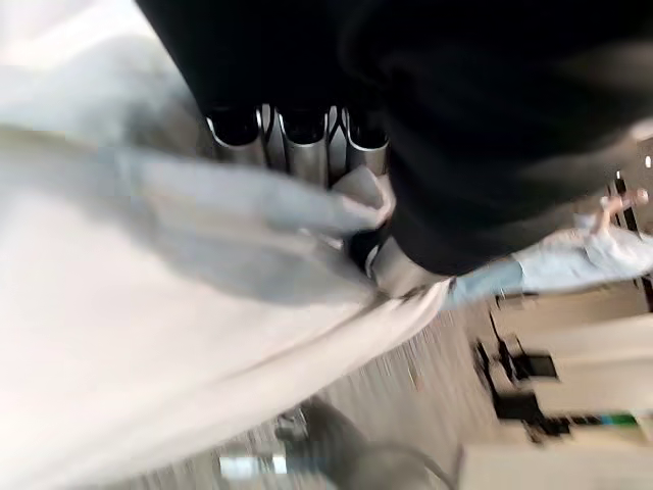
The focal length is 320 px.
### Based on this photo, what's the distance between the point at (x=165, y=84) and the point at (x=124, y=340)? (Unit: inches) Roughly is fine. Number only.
3

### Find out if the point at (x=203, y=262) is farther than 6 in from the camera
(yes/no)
No

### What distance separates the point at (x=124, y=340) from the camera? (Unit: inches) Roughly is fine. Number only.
4

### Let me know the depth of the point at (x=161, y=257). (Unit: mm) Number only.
98

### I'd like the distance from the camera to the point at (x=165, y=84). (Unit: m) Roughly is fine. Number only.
0.11

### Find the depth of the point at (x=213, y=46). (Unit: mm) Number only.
65

